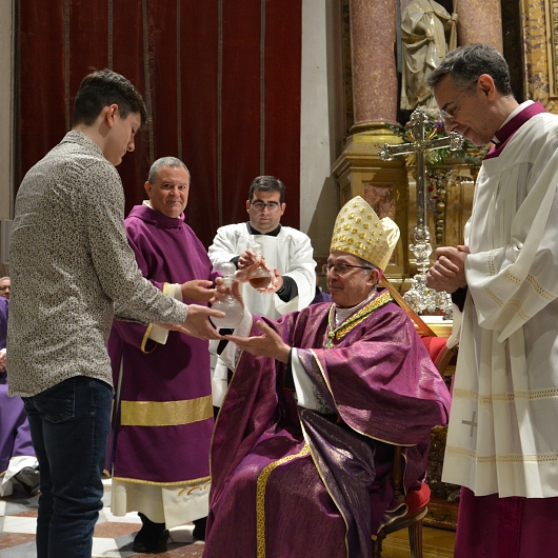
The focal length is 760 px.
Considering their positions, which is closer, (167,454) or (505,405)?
(505,405)

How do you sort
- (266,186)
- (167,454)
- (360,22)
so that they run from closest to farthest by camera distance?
(167,454)
(266,186)
(360,22)

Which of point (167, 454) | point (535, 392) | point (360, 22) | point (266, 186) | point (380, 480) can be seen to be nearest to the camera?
point (535, 392)

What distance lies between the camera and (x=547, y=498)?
80.0 inches

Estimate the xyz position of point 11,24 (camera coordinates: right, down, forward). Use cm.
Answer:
(-230, -218, 660)

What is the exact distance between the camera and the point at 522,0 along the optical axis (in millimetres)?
6255

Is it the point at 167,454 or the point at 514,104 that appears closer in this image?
the point at 514,104

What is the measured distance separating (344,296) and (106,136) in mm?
1044

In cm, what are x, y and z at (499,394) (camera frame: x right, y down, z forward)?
(60, 32, 207)

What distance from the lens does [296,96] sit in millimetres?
6969

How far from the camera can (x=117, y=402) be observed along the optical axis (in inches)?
139

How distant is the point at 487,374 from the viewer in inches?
83.7

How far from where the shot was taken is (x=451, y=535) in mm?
3344

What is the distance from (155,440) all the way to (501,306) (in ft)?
6.34

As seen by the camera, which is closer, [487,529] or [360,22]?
[487,529]

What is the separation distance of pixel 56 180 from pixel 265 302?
8.44 feet

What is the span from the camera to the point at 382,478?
105 inches

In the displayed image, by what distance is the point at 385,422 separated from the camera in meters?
2.59

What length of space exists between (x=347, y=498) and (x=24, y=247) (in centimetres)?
126

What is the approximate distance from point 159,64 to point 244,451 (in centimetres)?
496

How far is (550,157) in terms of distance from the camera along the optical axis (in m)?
2.03

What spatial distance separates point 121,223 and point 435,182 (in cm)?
422

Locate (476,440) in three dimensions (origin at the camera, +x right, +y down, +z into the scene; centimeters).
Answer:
(55, 45, 211)
